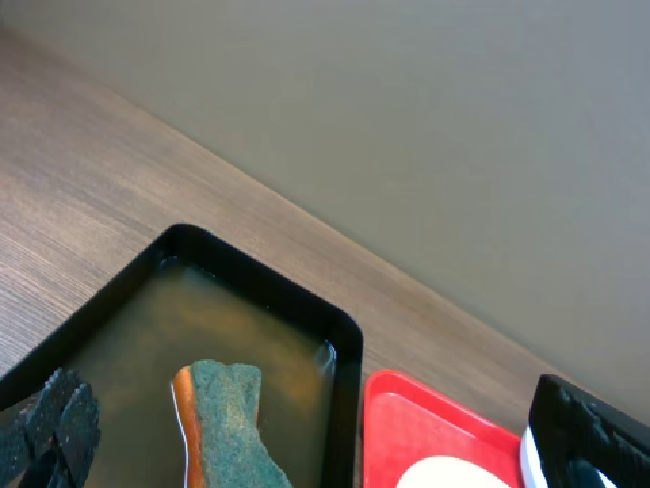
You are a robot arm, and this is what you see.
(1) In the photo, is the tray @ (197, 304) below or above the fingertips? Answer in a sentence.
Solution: The tray @ (197, 304) appears above the fingertips in the photo.
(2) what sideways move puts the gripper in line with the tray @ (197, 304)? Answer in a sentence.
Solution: The lateral move that lines the hand up with the tray @ (197, 304) is 96 millimeters to the left.
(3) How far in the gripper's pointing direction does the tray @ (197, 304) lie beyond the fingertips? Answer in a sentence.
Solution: Along the gripper's pointing direction, the tray @ (197, 304) lies ahead of the fingertips by 232 millimeters.
